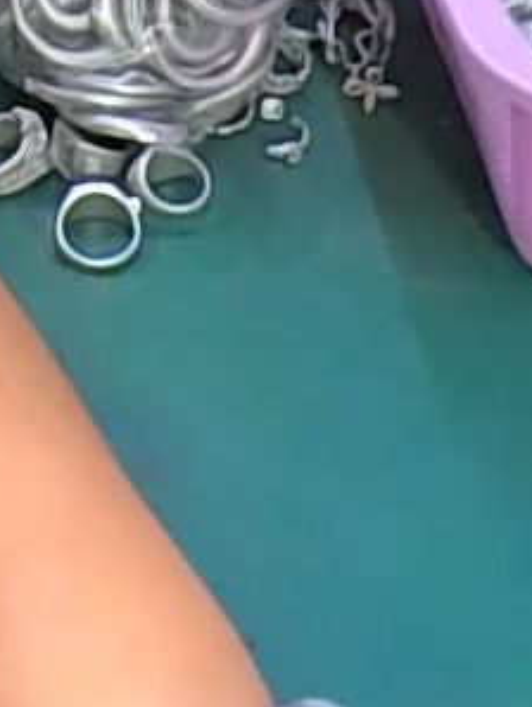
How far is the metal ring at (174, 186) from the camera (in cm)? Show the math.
Opposite edges: (126, 182), (212, 182)
Real size: about 2.4 cm
Apparent size = 212 - 126 = 86 px
Focal length: about 1330 px
Depth = focal length * real size / apparent size = 1330 * 2.4 / 86 = 37.1 cm
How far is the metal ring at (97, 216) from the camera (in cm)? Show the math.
Opposite edges: (97, 180), (97, 274)
Real size: about 2.5 cm
Apparent size = 274 - 180 = 94 px
Depth = focal length * real size / apparent size = 1330 * 2.5 / 94 = 35.4 cm
